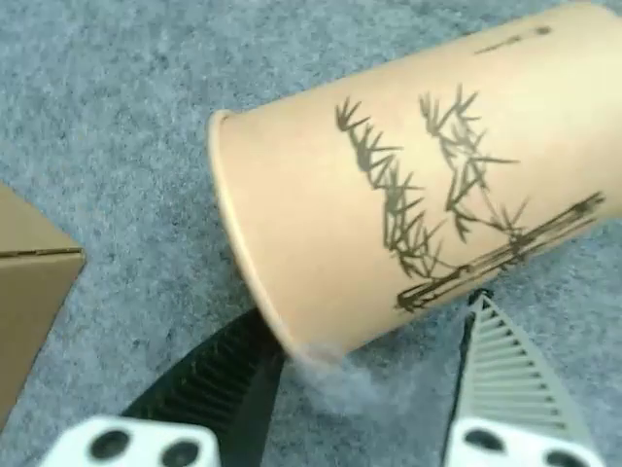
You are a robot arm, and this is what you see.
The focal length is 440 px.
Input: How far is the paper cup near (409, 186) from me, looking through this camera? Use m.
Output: About 0.085 m.
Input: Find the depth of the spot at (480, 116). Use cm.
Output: About 8.5 cm.
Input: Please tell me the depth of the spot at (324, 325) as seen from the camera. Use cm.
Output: About 9.3 cm.
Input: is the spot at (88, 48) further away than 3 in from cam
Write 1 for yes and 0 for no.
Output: 1
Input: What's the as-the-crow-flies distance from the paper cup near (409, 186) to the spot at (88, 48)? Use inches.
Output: About 6.3 in.
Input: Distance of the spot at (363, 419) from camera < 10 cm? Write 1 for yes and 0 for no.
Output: 0
